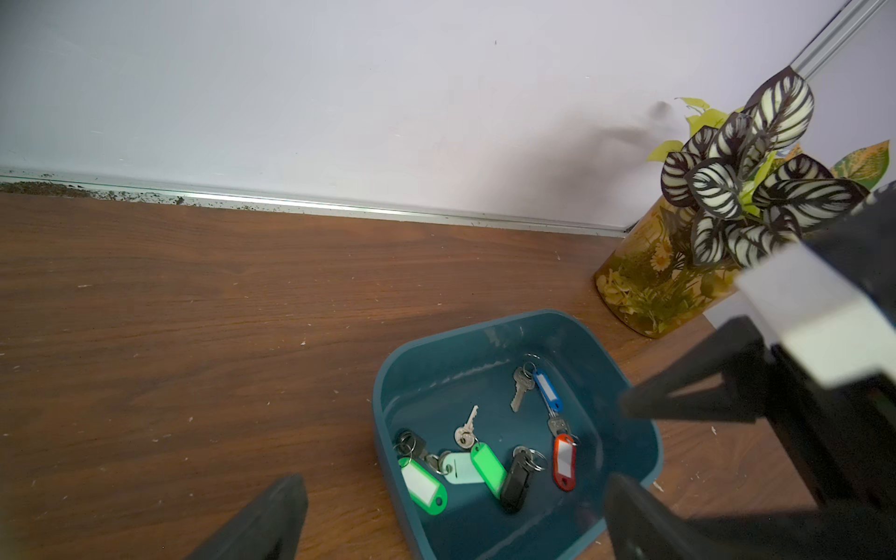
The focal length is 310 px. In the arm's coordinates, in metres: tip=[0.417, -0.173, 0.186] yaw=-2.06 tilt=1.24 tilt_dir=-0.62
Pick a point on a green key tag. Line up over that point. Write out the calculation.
Green key tag: at (486, 463)
Where the gripper would land: (359, 556)
Gap right in the image ≈ 0.098 m
Gap up in the image ≈ 0.063 m
Image right, in the arm's axes = (cos(yaw), sin(yaw)) = (cos(-2.06), sin(-2.06)) = (-0.470, -0.883)
Image up, in the arm's axes = (-sin(yaw), cos(yaw)) = (0.883, -0.470)
Move = gap right × image right + gap up × image up = 0.098 × (-0.470, -0.883) + 0.063 × (0.883, -0.470) = (0.010, -0.116) m
Goal = tip + move = (0.417, -0.173) + (0.010, -0.116) = (0.427, -0.289) m
Length of the move = √(0.010² + (-0.116)²) = 0.116 m
Lined up to begin with (within 0.02 m)? 0.116 ≥ 0.02, so no
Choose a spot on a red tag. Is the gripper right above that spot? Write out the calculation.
Red tag: at (564, 446)
Where the gripper would land: (359, 556)
Gap right in the image ≈ 0.184 m
Gap up in the image ≈ 0.087 m
Image right, in the arm's axes = (cos(yaw), sin(yaw)) = (cos(-2.06), sin(-2.06)) = (-0.470, -0.883)
Image up, in the arm's axes = (-sin(yaw), cos(yaw)) = (0.883, -0.470)
Move = gap right × image right + gap up × image up = 0.184 × (-0.470, -0.883) + 0.087 × (0.883, -0.470) = (-0.010, -0.203) m
Goal = tip + move = (0.417, -0.173) + (-0.010, -0.203) = (0.407, -0.376) m
Length of the move = √((-0.010)² + (-0.203)²) = 0.203 m
Lined up (within 0.02 m)? 0.203 ≥ 0.02, so no
